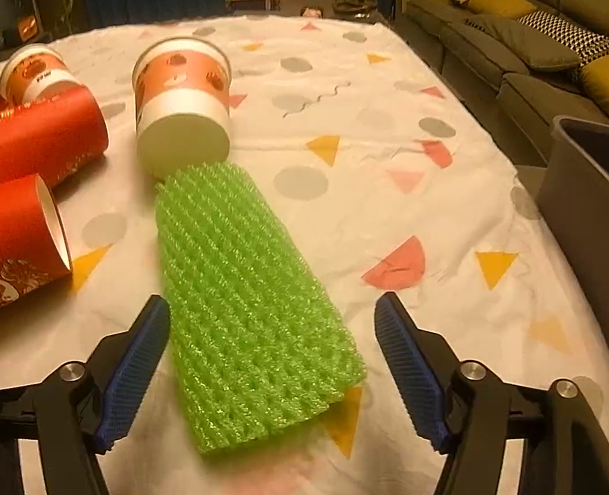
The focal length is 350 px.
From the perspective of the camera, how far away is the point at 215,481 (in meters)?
0.105

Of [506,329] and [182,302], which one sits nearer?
[182,302]

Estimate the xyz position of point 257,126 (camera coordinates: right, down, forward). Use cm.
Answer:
(-3.3, -8.8, 24.7)

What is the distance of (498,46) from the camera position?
1.310 m

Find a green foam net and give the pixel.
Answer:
(249, 297)

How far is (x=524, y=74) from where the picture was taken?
1.160m

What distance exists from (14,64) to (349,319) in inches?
12.88

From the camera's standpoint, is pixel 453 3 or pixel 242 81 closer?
pixel 242 81

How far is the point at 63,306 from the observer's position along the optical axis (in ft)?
0.467

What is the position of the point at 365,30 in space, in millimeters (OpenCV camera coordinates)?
(94, -304, 433)

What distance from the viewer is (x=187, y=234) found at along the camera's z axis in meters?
0.141

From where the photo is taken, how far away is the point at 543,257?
0.182 metres

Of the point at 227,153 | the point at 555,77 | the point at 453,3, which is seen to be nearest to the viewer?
the point at 227,153

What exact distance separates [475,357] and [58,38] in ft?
8.413

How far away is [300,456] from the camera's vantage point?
115 mm

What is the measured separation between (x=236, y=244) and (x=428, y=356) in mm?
85

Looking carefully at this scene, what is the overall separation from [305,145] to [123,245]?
13.4 cm

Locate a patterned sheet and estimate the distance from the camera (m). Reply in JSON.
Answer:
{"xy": [387, 113], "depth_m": 0.272}

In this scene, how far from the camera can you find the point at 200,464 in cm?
10.9
